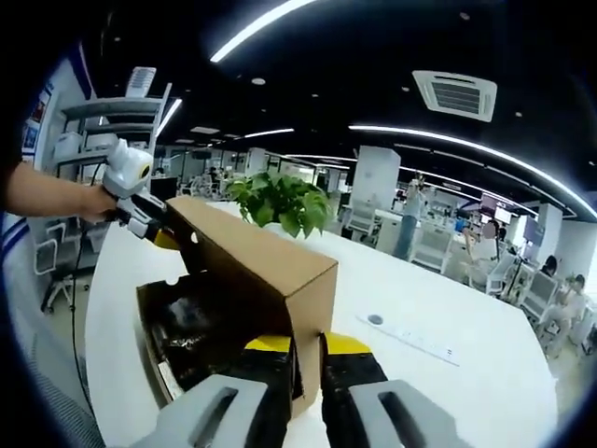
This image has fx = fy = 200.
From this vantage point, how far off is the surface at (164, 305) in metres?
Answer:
Approximately 0.268 metres.
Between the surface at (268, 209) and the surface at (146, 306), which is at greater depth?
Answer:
The surface at (268, 209) is further.
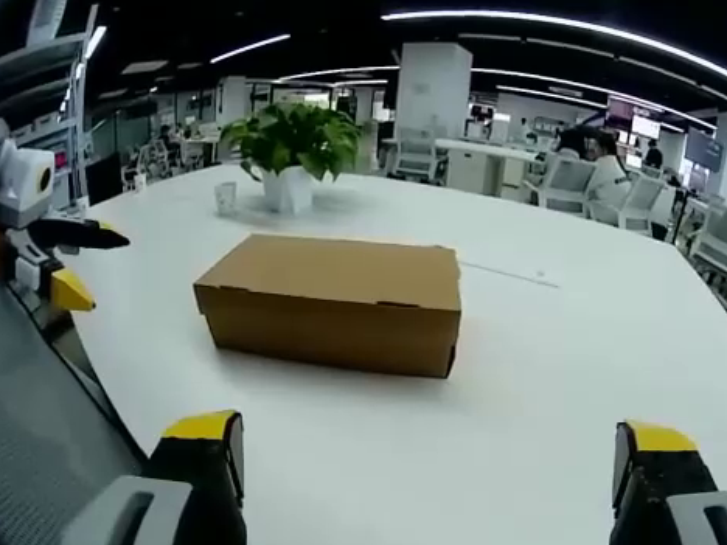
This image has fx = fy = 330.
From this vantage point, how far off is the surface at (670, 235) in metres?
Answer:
Approximately 2.365 metres.
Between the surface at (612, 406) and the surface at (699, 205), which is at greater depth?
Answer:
The surface at (699, 205) is further.
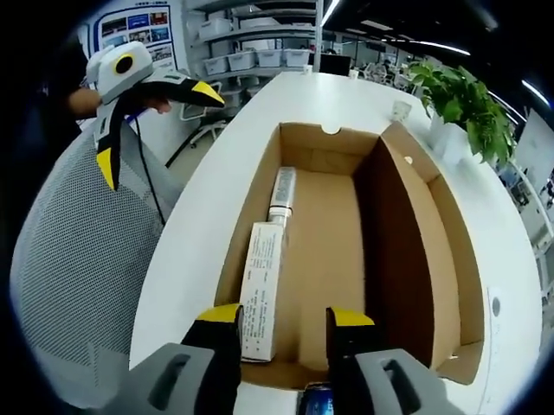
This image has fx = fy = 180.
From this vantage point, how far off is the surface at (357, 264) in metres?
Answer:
Approximately 0.206 metres.
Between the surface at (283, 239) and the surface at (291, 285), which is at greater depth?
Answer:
The surface at (291, 285) is further.
